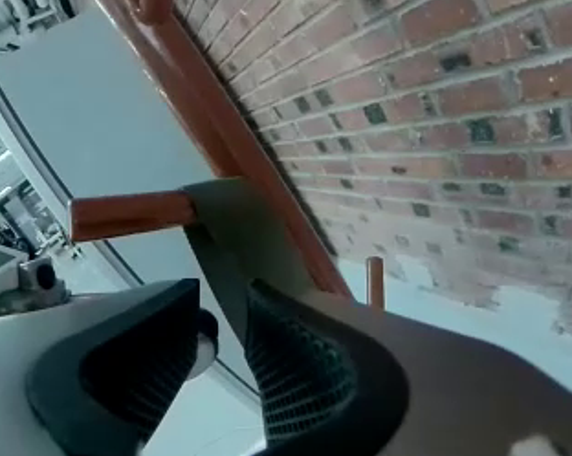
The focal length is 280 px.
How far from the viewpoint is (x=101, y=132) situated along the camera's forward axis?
541 mm

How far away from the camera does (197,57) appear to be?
0.383ft

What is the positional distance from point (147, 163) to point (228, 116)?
0.590 metres

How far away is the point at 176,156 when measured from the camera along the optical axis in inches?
25.96

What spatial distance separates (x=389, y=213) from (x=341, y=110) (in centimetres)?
28.4

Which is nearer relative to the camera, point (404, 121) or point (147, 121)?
point (404, 121)

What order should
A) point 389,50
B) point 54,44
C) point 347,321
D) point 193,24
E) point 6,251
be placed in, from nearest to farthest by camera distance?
1. point 347,321
2. point 6,251
3. point 389,50
4. point 54,44
5. point 193,24

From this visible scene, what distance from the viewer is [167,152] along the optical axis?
64.4cm

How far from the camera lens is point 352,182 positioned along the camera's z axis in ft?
2.270

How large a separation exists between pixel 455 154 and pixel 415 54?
0.586 feet

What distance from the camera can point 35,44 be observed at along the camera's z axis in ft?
1.282

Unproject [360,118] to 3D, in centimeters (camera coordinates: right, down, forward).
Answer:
(15.1, -20.6, 51.1)

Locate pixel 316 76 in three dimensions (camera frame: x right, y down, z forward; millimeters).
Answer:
(71, -297, 498)

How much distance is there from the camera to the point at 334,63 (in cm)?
44.3

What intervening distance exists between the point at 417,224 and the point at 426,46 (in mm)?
405

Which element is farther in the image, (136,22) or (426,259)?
(426,259)

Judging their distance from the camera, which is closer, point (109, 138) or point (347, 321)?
point (347, 321)

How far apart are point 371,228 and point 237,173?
2.295ft

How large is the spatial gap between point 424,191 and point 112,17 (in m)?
0.577

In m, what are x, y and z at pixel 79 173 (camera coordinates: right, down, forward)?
(-0.491, -0.110, 0.536)

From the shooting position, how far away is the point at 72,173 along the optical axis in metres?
0.527

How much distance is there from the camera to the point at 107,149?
559 millimetres

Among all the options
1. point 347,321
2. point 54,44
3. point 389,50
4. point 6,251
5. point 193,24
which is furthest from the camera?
point 193,24
